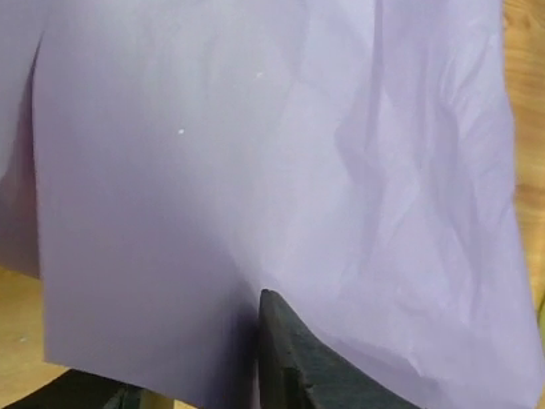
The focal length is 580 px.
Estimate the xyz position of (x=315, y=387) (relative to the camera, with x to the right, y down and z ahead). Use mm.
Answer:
(6, 27, 84)

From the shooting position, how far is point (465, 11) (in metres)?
0.268

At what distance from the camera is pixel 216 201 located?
0.160 m

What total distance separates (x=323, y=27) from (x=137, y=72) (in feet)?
0.259

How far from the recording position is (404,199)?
223 millimetres

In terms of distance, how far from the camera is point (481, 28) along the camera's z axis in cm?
27.6

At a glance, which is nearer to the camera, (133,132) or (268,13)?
(133,132)

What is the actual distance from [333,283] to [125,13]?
10.4 cm

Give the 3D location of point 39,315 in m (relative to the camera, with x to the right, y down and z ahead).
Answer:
(-0.071, 0.034, 0.168)

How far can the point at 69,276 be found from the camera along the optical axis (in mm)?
120

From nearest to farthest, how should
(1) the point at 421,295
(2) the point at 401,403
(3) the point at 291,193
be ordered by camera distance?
(2) the point at 401,403, (3) the point at 291,193, (1) the point at 421,295

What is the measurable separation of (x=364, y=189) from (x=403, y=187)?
22 mm

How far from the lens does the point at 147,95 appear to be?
152 mm

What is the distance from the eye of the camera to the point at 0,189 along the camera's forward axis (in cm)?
13.6

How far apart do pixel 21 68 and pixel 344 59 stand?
0.114 meters

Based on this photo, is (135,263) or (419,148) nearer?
(135,263)

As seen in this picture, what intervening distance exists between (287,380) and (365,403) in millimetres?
14

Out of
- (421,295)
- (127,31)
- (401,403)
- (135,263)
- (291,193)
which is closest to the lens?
(401,403)

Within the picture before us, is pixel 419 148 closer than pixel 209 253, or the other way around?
pixel 209 253

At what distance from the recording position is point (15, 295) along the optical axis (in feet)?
0.531

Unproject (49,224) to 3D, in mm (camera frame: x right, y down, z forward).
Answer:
(-49, 4, 123)

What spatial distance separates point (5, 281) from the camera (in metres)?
0.160
